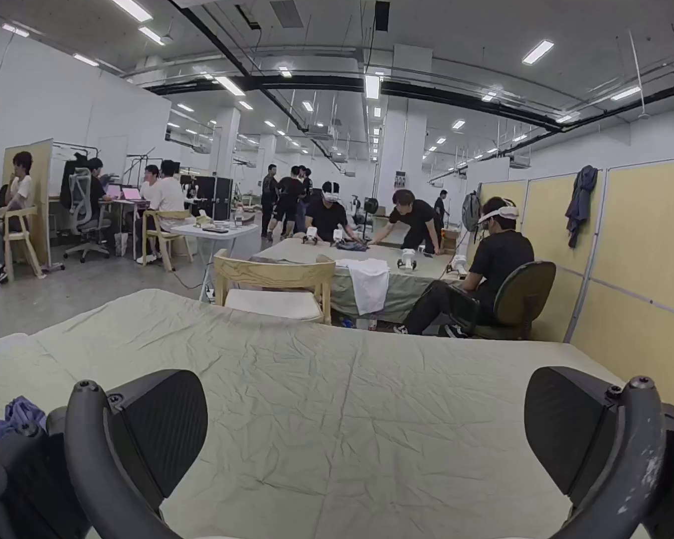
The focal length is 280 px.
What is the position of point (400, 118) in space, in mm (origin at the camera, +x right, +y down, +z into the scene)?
(1452, -3566, 5935)

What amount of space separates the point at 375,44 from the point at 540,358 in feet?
25.63

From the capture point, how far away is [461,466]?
0.46m

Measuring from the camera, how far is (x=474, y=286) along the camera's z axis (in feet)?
4.98

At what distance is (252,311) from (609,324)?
176.9cm

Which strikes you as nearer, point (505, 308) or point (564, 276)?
point (505, 308)

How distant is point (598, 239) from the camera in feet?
3.70

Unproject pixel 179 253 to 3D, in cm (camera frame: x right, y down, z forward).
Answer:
(-211.8, -15.4, 344.6)

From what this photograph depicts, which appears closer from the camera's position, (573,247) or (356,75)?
(573,247)

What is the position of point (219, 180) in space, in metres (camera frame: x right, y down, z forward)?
(-2.898, -2.067, 6.300)

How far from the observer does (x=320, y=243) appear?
3035mm

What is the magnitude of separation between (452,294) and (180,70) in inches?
350.19

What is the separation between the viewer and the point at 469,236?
313.3 centimetres

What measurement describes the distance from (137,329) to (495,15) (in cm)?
696.1

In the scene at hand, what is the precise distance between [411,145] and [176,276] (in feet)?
18.52

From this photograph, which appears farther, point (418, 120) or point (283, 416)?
point (418, 120)

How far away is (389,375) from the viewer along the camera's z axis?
0.80 metres

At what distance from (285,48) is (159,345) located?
798.3 cm

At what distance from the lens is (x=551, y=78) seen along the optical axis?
491.4cm

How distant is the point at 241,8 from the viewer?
4.34 metres

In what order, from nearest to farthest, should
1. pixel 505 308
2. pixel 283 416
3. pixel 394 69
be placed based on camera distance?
pixel 283 416
pixel 505 308
pixel 394 69

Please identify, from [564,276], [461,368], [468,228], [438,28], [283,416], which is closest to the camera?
[283,416]

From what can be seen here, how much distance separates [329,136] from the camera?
7585 mm
